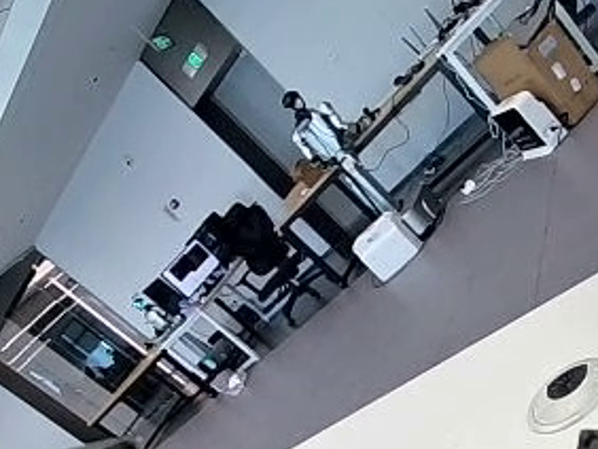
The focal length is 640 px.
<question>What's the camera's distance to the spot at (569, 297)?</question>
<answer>18.6 in</answer>
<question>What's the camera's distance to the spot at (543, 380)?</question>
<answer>16.4 in</answer>
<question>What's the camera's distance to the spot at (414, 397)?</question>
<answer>21.9 in</answer>
